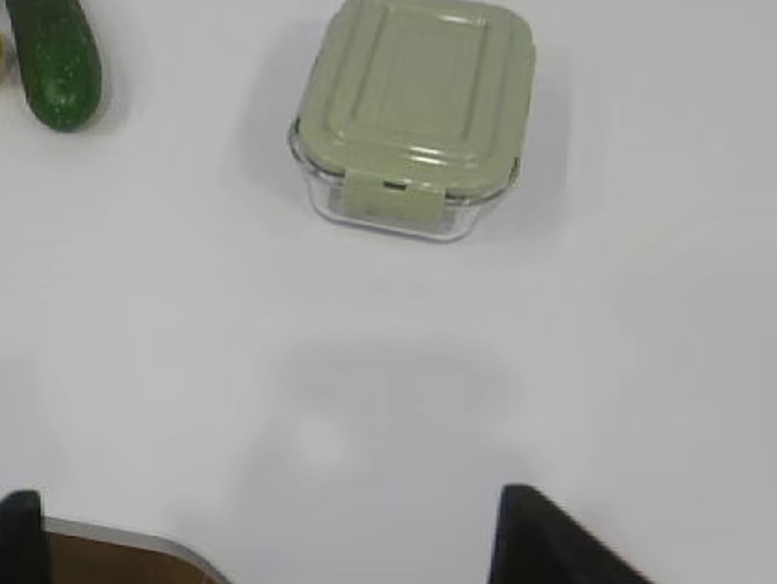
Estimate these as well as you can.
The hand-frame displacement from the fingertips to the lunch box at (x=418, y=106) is 7.7 centimetres right, 0.6 centimetres up and 33.1 centimetres forward.
